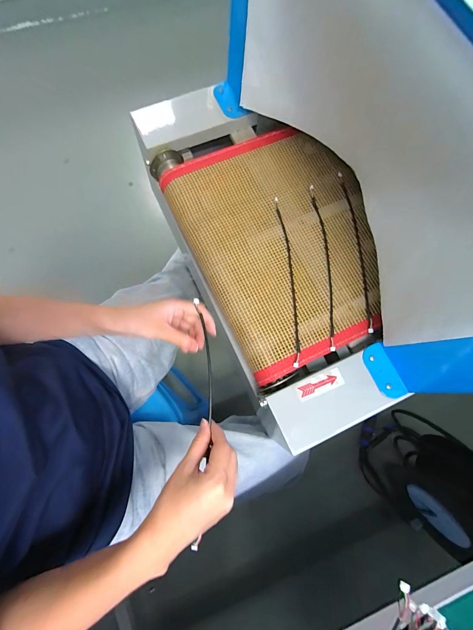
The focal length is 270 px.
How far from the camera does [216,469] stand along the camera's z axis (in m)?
0.244

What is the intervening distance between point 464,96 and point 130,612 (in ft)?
4.203

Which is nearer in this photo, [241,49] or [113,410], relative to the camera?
[113,410]

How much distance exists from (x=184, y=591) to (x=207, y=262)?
1007 mm

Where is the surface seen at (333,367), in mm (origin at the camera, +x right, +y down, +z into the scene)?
(137, 76, 391)

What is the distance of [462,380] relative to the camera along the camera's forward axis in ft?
0.982

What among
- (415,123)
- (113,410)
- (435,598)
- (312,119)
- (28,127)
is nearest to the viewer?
(435,598)

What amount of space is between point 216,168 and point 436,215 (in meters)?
0.337

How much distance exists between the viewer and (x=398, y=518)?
36.22 inches

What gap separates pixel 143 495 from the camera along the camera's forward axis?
380 mm

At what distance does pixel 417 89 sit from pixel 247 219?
0.248 meters

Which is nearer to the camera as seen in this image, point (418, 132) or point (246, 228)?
point (418, 132)

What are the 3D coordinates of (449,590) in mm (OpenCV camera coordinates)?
(183, 239, 233)

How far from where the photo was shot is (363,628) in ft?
0.739

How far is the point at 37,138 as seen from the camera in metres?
1.833

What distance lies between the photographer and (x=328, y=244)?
1.539ft

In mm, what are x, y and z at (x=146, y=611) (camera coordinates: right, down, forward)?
(-273, 899, 758)

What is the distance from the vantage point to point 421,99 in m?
0.282

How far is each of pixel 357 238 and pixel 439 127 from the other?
20.5 cm

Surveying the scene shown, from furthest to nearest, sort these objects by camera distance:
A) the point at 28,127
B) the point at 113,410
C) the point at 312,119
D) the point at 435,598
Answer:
the point at 28,127, the point at 312,119, the point at 113,410, the point at 435,598

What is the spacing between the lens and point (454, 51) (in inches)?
8.41

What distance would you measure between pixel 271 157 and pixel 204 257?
21.6cm

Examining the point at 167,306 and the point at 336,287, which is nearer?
the point at 167,306
